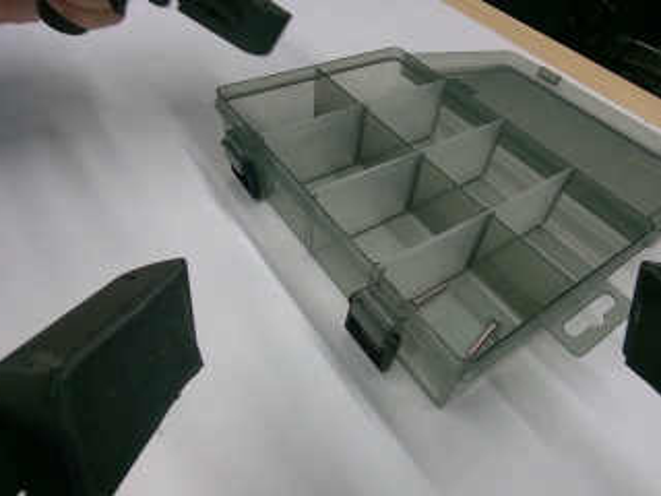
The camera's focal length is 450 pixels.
farthest of the surface at (286, 149) and the surface at (457, 321) - The surface at (286, 149)
the surface at (248, 100) range from camera - 26 cm
deeper object, the surface at (279, 397) vs the surface at (232, 238) - The surface at (232, 238)
distance from camera to the surface at (626, 25) - 155 cm
